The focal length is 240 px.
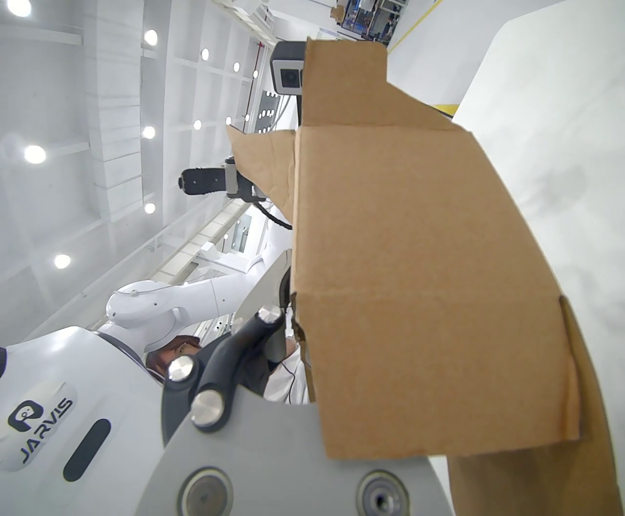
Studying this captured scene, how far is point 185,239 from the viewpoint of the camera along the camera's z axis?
582.4 cm

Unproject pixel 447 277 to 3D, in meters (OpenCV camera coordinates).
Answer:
(0.040, 0.010, 0.066)

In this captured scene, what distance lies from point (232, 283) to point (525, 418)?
1.655 ft

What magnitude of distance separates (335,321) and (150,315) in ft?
1.619

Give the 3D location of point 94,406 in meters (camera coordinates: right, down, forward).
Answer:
(-0.266, 0.204, 0.259)

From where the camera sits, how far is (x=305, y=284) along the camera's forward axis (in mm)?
64

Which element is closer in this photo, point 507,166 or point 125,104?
point 507,166

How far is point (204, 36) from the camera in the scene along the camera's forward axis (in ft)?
14.257

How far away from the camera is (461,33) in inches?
67.67

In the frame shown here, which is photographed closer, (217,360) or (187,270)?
(217,360)

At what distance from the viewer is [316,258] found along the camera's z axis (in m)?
0.068

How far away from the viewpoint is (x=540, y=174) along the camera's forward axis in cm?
23.5

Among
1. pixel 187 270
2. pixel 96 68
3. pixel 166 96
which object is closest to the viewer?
pixel 96 68

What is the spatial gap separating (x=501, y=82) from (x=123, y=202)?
5.404 m

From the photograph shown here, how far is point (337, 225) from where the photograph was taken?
0.075 meters

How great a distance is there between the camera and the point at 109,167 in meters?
3.766

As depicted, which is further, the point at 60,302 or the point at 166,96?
the point at 166,96

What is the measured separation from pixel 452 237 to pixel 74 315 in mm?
5521

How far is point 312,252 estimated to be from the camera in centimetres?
6.9

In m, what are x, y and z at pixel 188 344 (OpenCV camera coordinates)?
(-0.471, 0.395, 0.885)

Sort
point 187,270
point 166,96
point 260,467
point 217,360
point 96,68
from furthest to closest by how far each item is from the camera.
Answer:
point 187,270 → point 166,96 → point 96,68 → point 217,360 → point 260,467

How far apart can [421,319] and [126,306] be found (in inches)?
20.77
